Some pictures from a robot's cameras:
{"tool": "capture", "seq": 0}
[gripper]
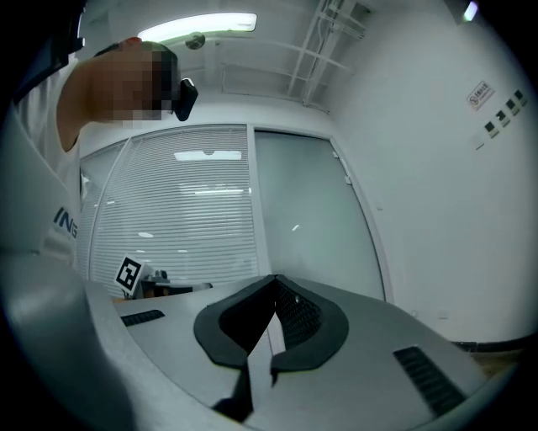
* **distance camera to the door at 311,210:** 90.5 cm
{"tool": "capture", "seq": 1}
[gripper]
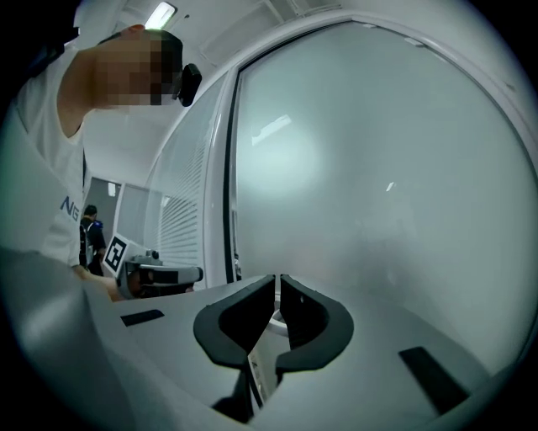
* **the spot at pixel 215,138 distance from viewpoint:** 36.5 cm
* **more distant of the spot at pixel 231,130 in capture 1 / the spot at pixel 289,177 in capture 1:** the spot at pixel 231,130 in capture 1
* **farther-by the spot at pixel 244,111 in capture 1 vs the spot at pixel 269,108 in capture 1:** 7.6 cm
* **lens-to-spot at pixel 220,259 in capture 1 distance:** 27.8 cm
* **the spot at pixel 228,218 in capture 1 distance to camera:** 32.8 cm
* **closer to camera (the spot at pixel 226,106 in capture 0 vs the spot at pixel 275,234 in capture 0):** the spot at pixel 275,234 in capture 0
